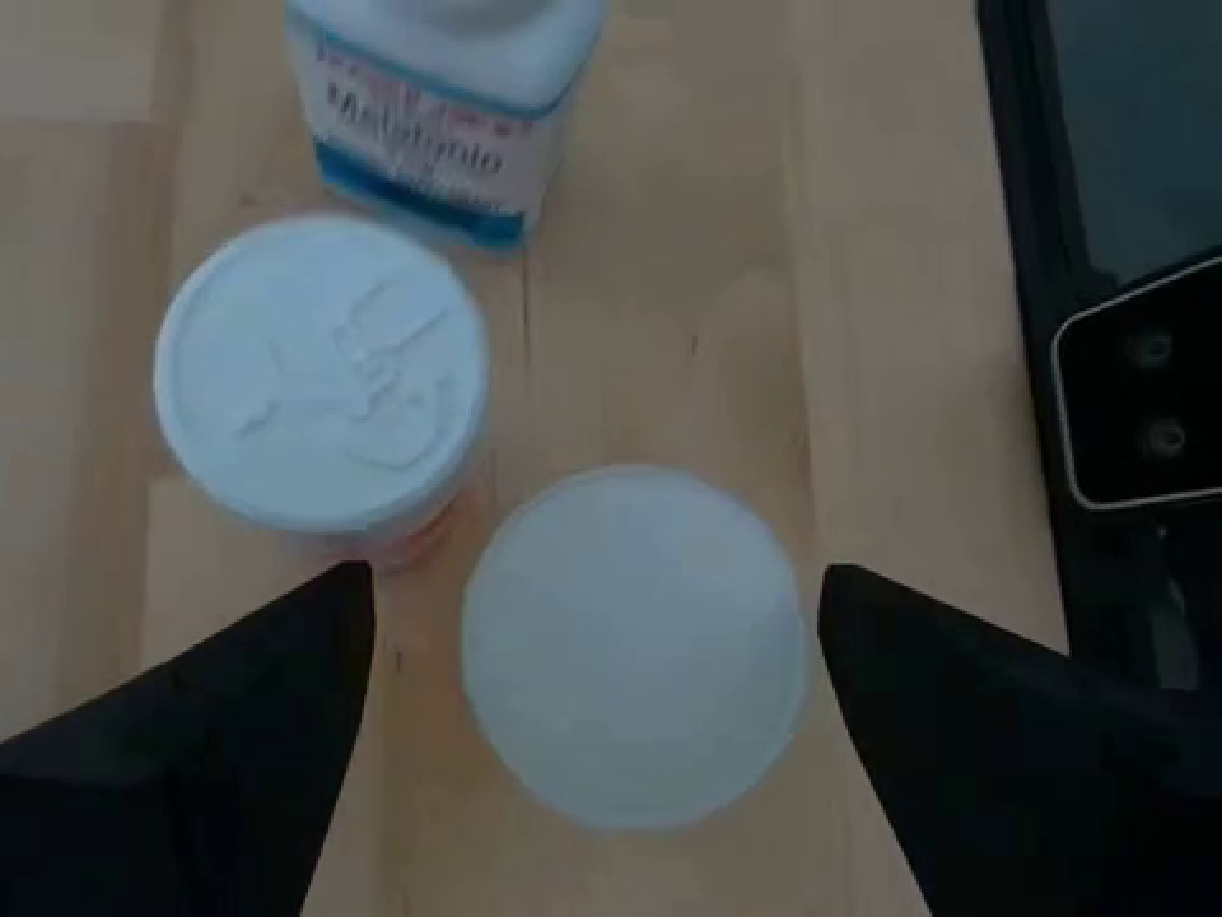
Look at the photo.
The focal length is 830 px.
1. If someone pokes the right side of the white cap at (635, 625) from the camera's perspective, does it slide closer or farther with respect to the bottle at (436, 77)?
closer
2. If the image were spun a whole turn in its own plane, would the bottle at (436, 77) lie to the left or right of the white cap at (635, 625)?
left
